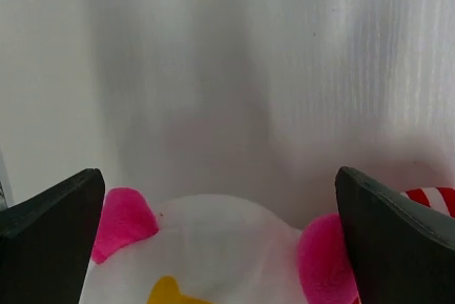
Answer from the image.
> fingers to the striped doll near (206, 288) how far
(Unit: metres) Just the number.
0.037
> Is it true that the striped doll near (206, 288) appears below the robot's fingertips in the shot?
yes
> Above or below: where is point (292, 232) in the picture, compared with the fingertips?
below
